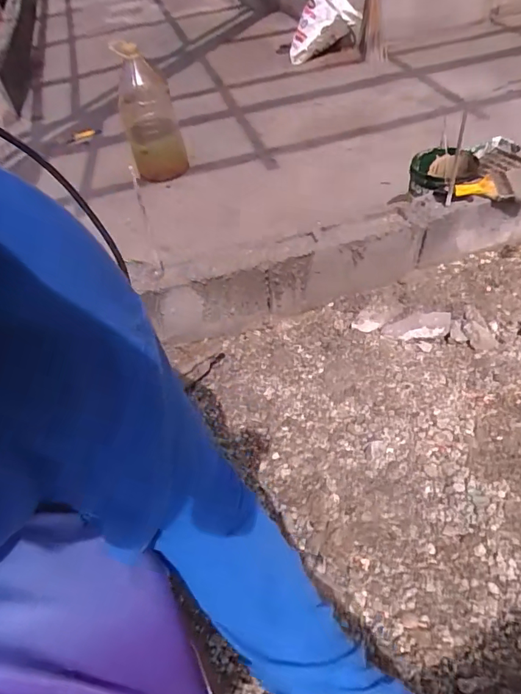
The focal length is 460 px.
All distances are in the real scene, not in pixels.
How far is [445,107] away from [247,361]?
1536mm

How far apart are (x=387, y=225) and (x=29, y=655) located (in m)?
1.031

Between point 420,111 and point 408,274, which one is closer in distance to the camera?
point 408,274

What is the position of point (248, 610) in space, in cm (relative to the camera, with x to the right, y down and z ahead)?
(-1.0, 23.2, 40.4)

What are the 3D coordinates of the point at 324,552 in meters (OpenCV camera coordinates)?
(0.092, 0.294, 0.657)

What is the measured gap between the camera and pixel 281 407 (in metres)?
0.882

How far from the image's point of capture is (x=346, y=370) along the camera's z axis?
0.910 meters

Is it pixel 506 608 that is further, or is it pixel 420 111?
pixel 420 111

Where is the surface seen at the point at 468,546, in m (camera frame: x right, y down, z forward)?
(0.291, 0.279, 0.642)

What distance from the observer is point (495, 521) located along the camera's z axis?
0.659m

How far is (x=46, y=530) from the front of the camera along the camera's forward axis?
1.208ft

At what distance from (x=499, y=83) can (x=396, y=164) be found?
2.609 ft

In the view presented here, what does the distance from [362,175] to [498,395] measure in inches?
40.75

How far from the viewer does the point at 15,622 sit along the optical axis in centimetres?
31.0

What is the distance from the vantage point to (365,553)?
652mm

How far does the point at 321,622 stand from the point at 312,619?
0.011 meters

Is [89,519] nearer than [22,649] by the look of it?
No

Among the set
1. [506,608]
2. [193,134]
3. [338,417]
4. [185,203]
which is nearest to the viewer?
[506,608]

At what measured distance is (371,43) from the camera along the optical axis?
2.306 m

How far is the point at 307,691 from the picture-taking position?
0.404 meters

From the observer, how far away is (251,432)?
33.63 inches

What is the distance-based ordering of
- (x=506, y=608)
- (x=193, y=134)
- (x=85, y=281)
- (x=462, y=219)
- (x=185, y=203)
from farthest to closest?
1. (x=193, y=134)
2. (x=185, y=203)
3. (x=462, y=219)
4. (x=506, y=608)
5. (x=85, y=281)

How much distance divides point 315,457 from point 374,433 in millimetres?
114
